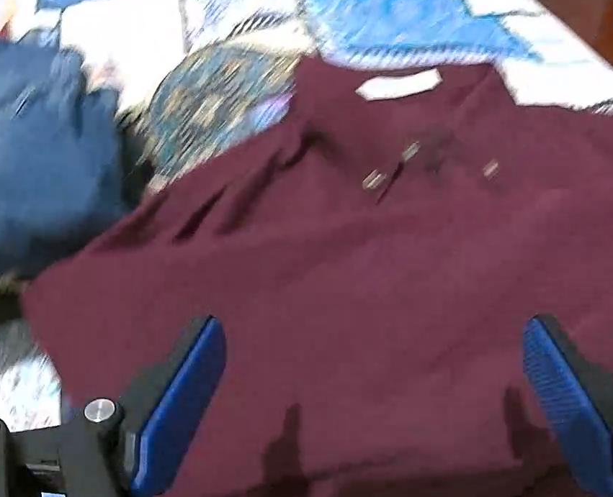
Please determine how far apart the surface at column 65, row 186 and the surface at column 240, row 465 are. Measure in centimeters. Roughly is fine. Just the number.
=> 18
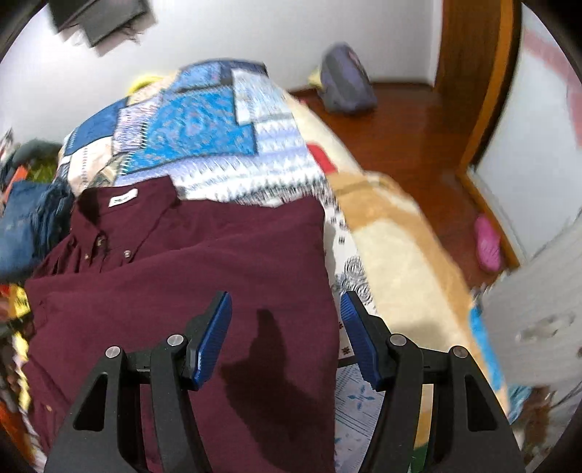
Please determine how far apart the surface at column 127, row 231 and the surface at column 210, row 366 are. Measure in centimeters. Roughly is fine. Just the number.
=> 25
